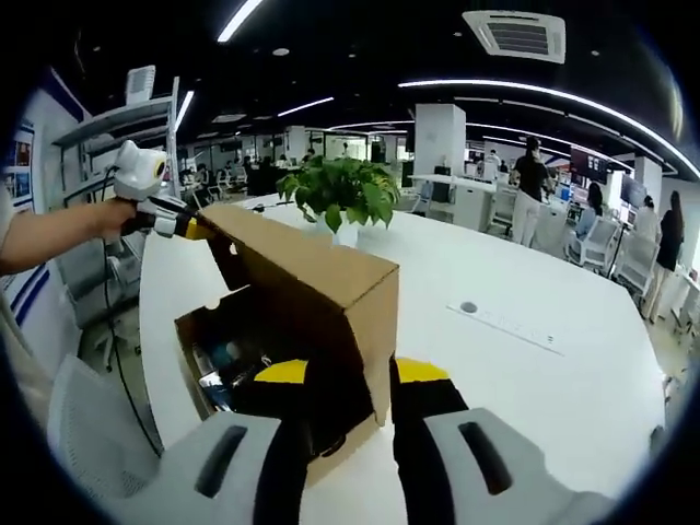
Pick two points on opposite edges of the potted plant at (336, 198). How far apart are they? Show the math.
Real size ≈ 24.8 cm
Opposite edges: (317, 222), (368, 161)
Apparent size = sqrt((368 - 317)^2 + (222 - 161)^2) = 80 px
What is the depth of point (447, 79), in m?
2.80
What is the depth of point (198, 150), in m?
4.76
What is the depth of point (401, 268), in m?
0.62
